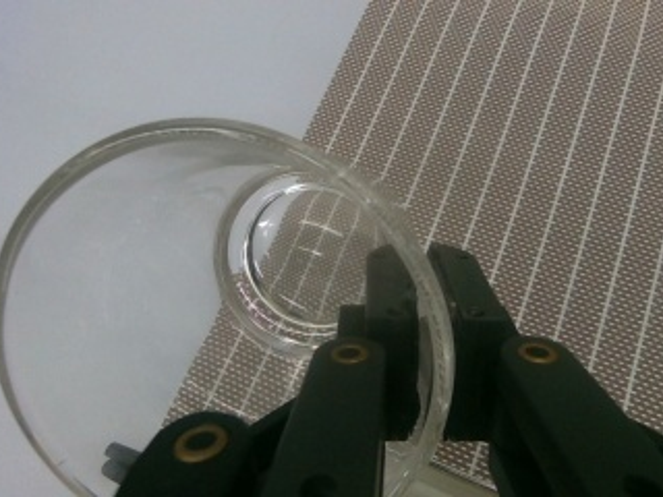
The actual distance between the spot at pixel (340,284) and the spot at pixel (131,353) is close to 8 centimeters.
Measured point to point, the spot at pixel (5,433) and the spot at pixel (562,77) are 25 centimeters apart.
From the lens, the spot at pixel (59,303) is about 18 centimeters away.
